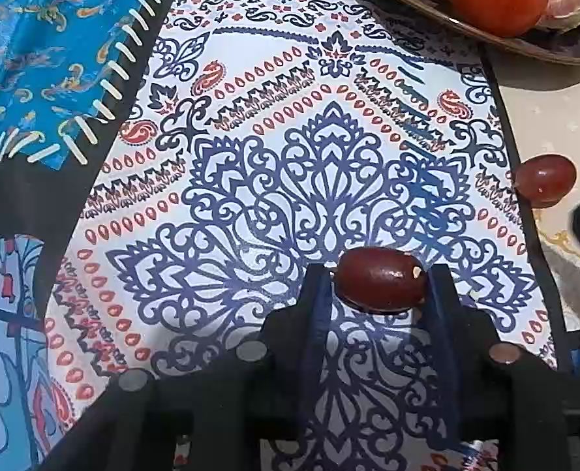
Q1. Which one's nearer, the point at (516, 366) or the point at (357, 216)? Return JSON.
A1. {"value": "point at (516, 366)"}

Q2. What is the distance between the camera and the point at (435, 135) (inches)? Return JSON.
A2. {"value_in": 6.0}

Q3. Judging from the image, how far is the point at (413, 355) from the point at (435, 135) (inches)? Return JSON.
A3. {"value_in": 3.5}

Q4. What is the true 3D distance from the point at (273, 194) to the point at (516, 366) (inches)? Return JSON.
A4. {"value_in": 3.8}

Q5. Compute the depth of the point at (475, 244) in camera coordinates. Report lengths in inches. Return JSON.
A5. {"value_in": 5.2}

Q6. In terms of distance to the camera, which is greater: the point at (413, 355) or the point at (273, 194)? Return JSON.
A6. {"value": "point at (273, 194)"}

Q7. Depth to the point at (40, 111), please. Report lengths in inches. Return JSON.
A7. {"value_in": 5.3}

